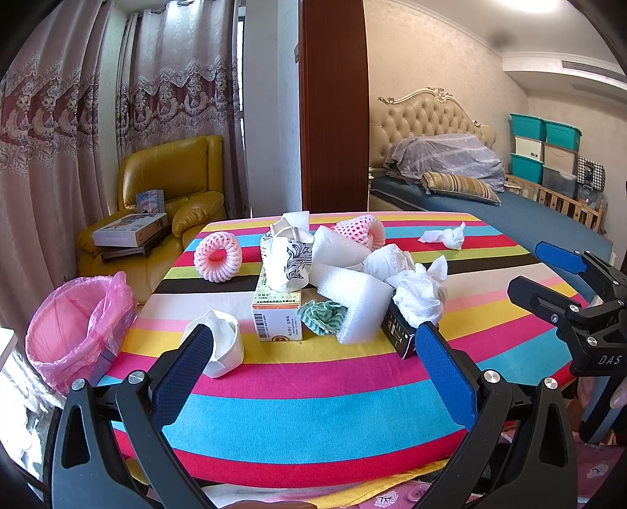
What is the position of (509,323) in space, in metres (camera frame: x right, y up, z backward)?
(0.264, -0.090, -0.242)

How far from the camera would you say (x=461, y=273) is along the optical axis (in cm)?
35.9

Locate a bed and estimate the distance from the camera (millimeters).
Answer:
(510, 208), 1278 millimeters

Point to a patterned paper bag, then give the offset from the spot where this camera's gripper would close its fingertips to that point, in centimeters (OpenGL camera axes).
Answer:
[288,257], offset (-2.5, 3.6, -9.3)

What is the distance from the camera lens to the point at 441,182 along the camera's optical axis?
1.37 metres

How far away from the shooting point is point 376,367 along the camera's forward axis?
220mm

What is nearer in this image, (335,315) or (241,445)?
(241,445)

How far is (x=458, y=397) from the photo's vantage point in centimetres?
6.4

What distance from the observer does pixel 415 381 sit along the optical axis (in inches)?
7.78

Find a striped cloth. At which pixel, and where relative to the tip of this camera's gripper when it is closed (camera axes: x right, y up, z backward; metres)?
[314,415], offset (-0.001, -0.101, -0.045)

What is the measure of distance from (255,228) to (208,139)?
1319mm

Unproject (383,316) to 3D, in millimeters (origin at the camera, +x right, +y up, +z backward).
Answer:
(69, -60, -236)

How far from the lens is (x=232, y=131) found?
1.57 m

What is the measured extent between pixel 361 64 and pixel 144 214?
1349mm

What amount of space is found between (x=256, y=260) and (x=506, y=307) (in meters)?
0.42

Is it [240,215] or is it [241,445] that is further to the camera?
[240,215]

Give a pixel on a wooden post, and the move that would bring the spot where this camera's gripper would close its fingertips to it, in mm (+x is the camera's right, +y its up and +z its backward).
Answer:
(333,106), offset (68, 604, -645)

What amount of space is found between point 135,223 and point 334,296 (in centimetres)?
119.9

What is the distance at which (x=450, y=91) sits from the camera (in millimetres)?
1905

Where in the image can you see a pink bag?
(75,325)

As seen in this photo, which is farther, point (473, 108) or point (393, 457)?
point (473, 108)

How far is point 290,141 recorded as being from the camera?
3.752 ft

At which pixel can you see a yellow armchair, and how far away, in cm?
[173, 184], 136.4 cm
